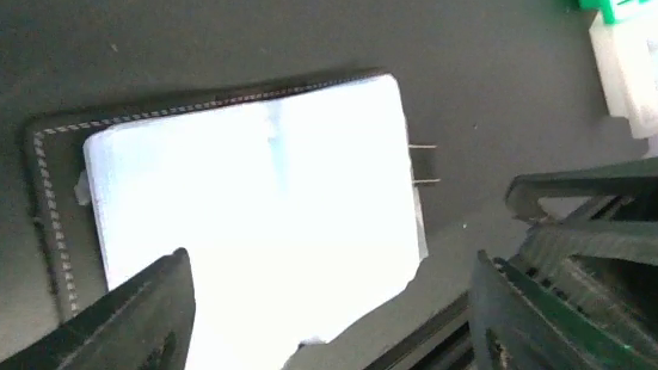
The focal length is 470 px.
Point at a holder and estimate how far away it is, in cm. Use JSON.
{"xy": [245, 186], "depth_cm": 16.2}
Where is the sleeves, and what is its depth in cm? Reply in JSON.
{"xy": [303, 139], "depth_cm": 18.1}
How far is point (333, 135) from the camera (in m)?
0.19
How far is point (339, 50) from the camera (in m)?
0.21
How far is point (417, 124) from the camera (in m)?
0.25
